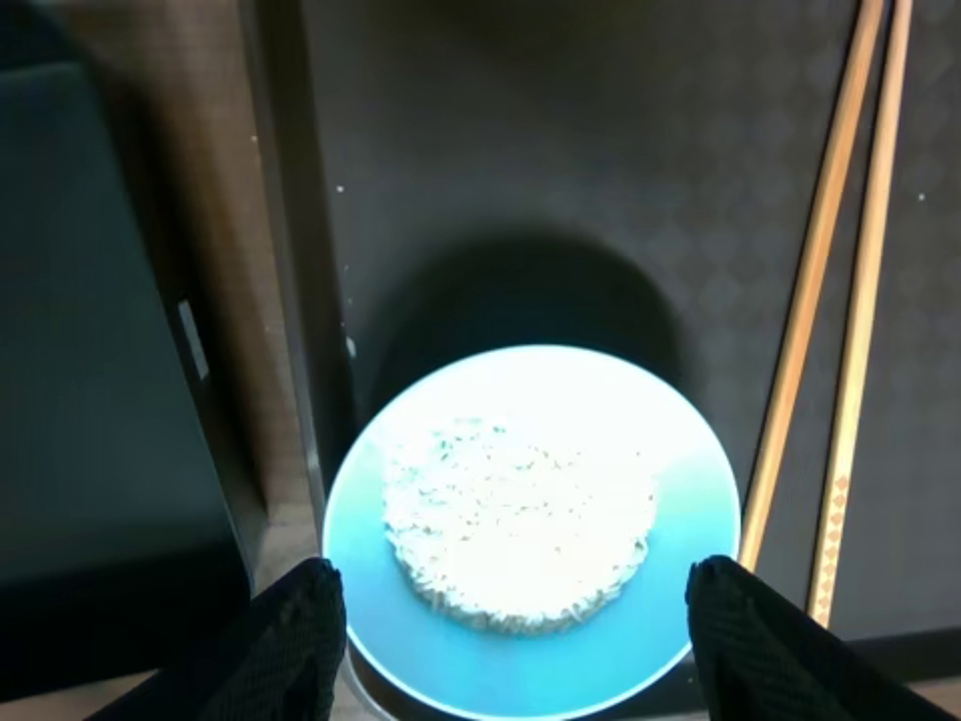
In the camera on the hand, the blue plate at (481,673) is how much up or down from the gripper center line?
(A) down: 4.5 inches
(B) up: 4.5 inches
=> A
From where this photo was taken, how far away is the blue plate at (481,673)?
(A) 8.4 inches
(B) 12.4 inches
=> A
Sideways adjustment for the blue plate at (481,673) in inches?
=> Left: 0.4 inches.
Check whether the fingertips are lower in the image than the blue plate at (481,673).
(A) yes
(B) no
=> B
